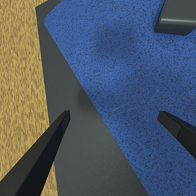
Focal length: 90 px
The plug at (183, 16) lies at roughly 0.119 metres from the camera.
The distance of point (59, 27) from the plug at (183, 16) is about 0.202 metres.
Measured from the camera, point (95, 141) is 0.156 metres away.
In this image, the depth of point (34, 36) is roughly 1.398 metres.
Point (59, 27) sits 0.187 metres from the camera.
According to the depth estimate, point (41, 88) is 1.298 metres from the camera.
